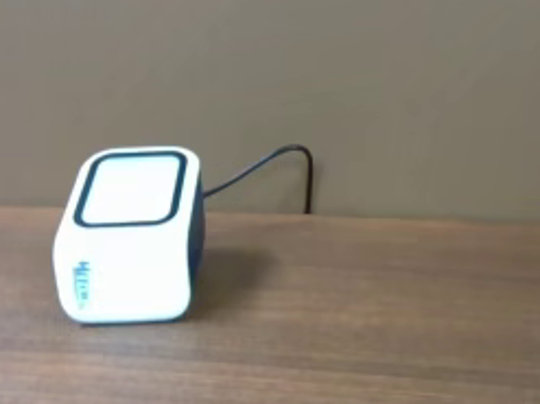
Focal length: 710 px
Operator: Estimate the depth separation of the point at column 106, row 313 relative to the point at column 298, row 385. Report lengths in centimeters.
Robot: 7.8
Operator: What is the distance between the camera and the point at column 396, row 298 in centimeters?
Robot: 49.8
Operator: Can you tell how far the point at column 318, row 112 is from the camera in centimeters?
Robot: 61.0
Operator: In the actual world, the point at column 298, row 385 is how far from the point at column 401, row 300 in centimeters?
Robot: 11.6
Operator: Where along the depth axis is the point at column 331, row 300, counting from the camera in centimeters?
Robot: 50.3
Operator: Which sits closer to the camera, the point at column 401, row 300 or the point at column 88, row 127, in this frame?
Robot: point at column 401, row 300
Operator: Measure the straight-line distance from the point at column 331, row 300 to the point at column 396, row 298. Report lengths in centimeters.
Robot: 4.7
